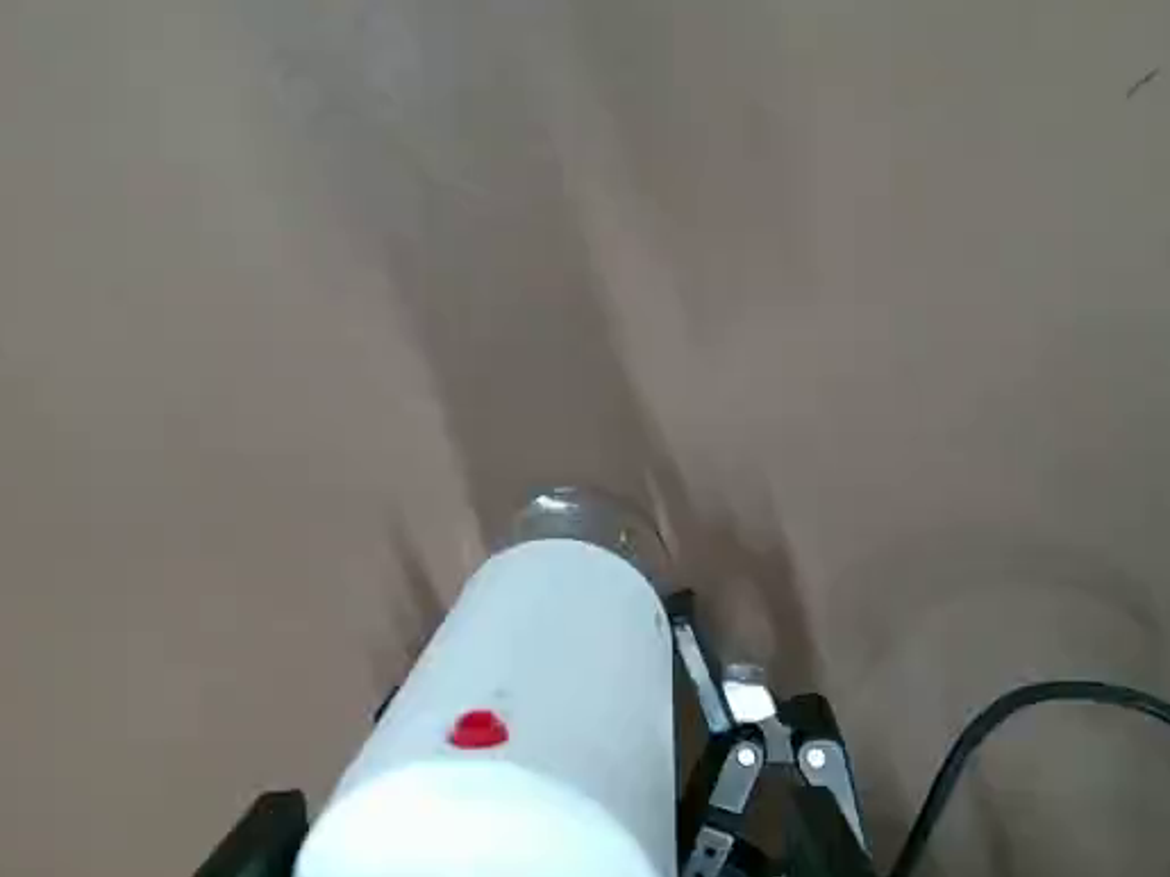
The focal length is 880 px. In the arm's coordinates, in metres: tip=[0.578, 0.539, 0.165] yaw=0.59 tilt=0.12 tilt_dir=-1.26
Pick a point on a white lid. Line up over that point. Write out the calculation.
White lid: at (532, 782)
Going straight down, the gripper lands at: (554, 798)
Error right in the image ≈ 0.000 m
Error up in the image ≈ 0.022 m
Image right, in the arm's axes = (cos(yaw), sin(yaw)) = (cos(0.59), sin(0.59)) = (0.831, 0.556)
Image up, in the arm's axes = (-sin(yaw), cos(yaw)) = (-0.556, 0.831)
Move = error right · image right + error up · image up = 0.000 · (0.831, 0.556) + 0.022 · (-0.556, 0.831) = (-0.012, 0.018) m
Goal = tip + move = (0.578, 0.539) + (-0.012, 0.018) = (0.566, 0.557) m
Length of the move = √((-0.012)² + 0.018²) = 0.022 m
Lined up before moving (within 0.02 m)? 0.022 ≥ 0.02, so no
